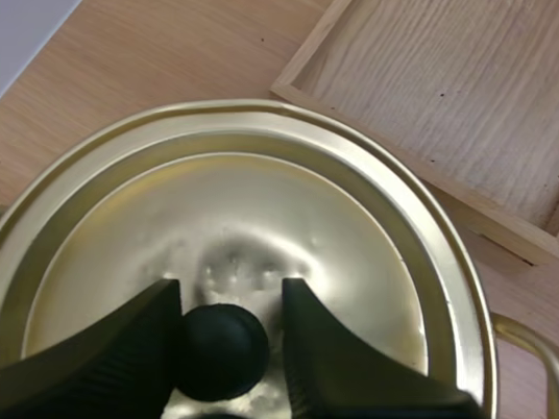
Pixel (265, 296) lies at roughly 139 millimetres from the camera.
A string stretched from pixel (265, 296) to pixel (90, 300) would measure 61 millimetres.
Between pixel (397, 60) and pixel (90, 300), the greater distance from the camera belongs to pixel (397, 60).
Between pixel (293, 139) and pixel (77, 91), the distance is 166 millimetres.
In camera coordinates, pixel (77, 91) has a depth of 238 millimetres.
